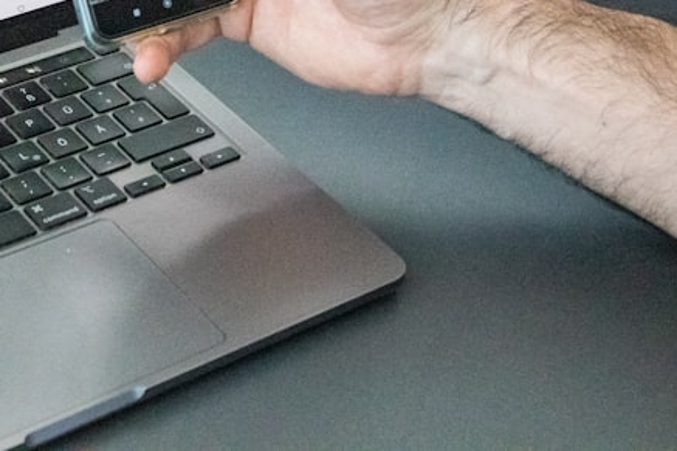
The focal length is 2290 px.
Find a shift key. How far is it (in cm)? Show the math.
Pixel: (164, 137)
Endpoints: (118, 148), (208, 124)
Span in the image = √((208 - 118)² + (148 - 124)²) = 93 px
Real span ≈ 3.8 cm
Depth = focal length × real span / span in the image = 2290 × 3.8 / 93 = 93.6 cm
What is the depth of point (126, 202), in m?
0.90
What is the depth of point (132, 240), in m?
0.88
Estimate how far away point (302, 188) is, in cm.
91.4
